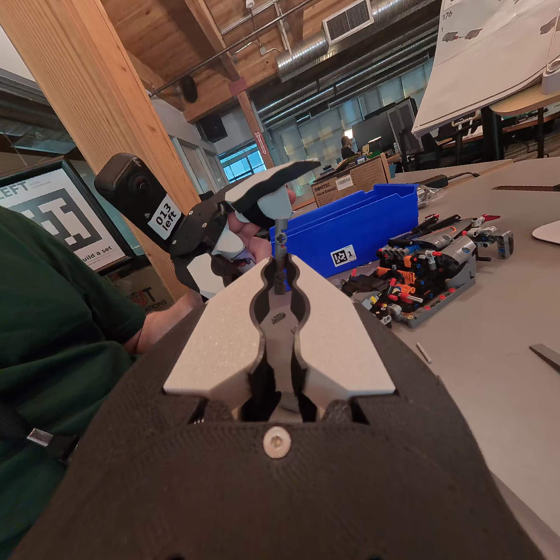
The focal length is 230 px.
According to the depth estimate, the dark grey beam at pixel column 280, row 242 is 14.3 cm from the camera.
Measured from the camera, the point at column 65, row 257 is 31.9 cm away.
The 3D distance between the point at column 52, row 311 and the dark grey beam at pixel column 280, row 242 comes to 26.4 cm.
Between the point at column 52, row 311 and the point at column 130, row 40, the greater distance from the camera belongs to the point at column 130, row 40.
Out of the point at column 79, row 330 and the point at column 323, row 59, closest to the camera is the point at column 79, row 330.
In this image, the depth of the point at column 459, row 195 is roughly 56.7 cm.
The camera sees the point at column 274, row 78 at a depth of 464.4 cm.
